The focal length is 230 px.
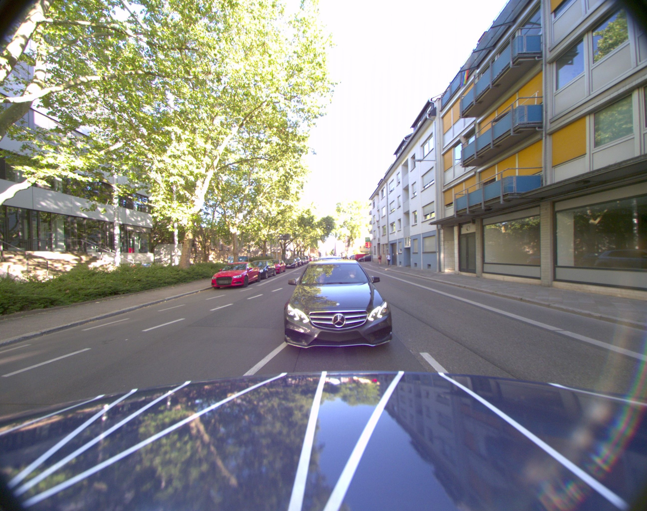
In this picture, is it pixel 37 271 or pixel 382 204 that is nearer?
pixel 37 271

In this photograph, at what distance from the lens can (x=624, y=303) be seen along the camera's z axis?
6.60 meters

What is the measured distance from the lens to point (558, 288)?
863 cm

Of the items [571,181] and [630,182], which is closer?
[630,182]

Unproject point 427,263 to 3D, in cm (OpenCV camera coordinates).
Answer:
(900, 44, 1993)

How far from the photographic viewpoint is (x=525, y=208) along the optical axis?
977 cm

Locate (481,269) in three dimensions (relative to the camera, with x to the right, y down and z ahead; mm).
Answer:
(8881, 666, 12907)

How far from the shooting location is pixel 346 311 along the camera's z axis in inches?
141

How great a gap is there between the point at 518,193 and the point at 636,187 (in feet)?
9.51

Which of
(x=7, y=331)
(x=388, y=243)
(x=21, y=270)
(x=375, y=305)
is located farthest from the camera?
(x=388, y=243)

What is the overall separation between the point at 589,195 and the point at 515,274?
4.26 meters

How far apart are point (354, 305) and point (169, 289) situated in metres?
12.4

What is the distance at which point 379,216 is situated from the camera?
39901 millimetres

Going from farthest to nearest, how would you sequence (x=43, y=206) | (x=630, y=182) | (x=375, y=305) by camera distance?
(x=43, y=206)
(x=630, y=182)
(x=375, y=305)

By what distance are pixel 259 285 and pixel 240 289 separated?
1.61 meters

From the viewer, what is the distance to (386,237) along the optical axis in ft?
111

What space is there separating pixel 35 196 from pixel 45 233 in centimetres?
337

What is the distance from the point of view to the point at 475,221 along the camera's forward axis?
529 inches

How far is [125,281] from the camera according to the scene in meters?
10.5

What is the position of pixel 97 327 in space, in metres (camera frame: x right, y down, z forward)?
(-6.25, 1.91, 6.26)

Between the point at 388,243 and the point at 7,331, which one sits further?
the point at 388,243

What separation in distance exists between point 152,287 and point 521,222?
58.6ft

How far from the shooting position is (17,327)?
591cm
